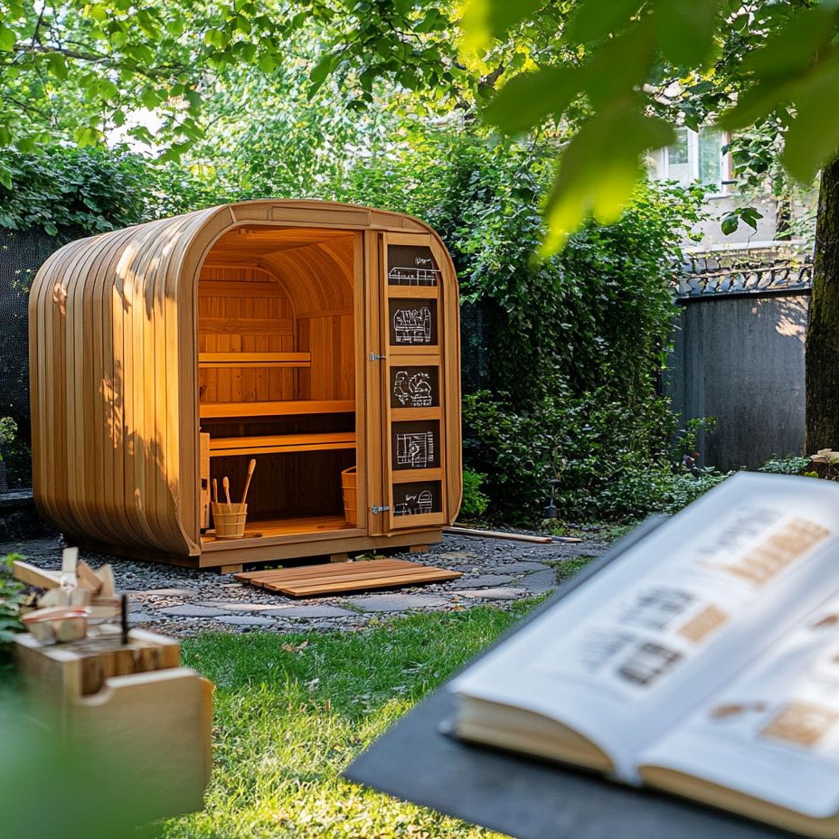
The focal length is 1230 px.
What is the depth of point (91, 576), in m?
2.28
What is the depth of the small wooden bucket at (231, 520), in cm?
786.3
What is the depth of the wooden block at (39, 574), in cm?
240.6
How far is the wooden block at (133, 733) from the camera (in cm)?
202.5
